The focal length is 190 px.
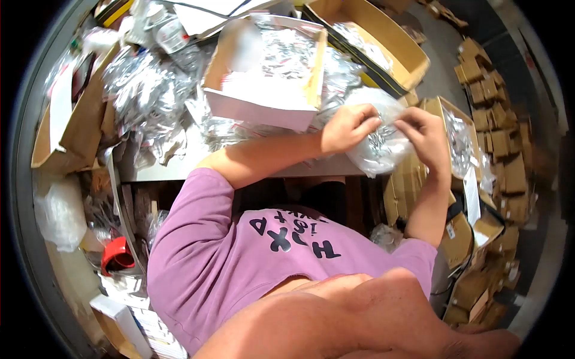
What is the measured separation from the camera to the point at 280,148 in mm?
311

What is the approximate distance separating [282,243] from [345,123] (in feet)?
0.69

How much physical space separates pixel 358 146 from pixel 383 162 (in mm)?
60

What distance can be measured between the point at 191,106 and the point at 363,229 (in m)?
0.80

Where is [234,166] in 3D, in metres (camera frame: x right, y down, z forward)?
(-0.094, -0.018, 0.295)

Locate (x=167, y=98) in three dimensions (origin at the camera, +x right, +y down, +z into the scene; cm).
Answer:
(-27.6, -17.6, 31.4)

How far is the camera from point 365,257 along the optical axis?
0.846 ft

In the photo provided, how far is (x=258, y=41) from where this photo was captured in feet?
0.88

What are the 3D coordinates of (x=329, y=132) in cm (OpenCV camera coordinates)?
(6.0, -7.2, 28.8)

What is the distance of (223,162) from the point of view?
0.956 ft

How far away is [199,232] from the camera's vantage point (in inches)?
7.98

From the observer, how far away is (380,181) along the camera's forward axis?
0.64 metres

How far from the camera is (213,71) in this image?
21.7 centimetres

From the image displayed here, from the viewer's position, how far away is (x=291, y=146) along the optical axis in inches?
12.32

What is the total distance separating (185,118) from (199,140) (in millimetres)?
66

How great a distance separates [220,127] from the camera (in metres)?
0.35
